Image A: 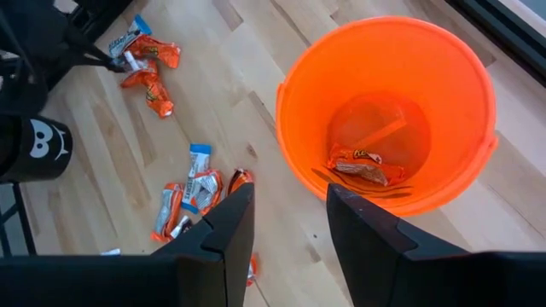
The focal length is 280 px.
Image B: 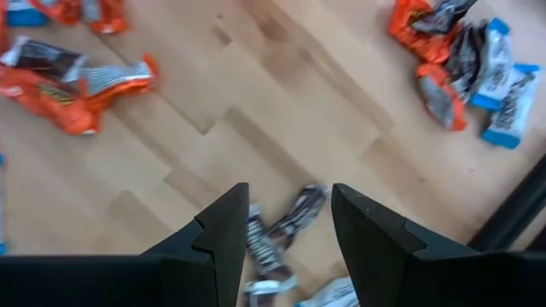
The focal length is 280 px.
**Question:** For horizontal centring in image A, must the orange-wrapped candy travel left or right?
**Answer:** right

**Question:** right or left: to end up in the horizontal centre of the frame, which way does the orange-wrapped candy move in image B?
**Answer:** left

